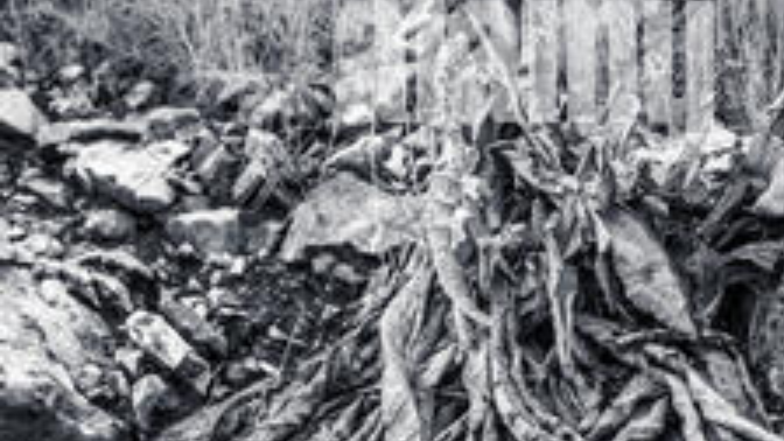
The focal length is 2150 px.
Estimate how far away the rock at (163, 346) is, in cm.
372.5
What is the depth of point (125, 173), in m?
4.137
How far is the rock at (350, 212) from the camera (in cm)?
394.5
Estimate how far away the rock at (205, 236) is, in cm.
399.3
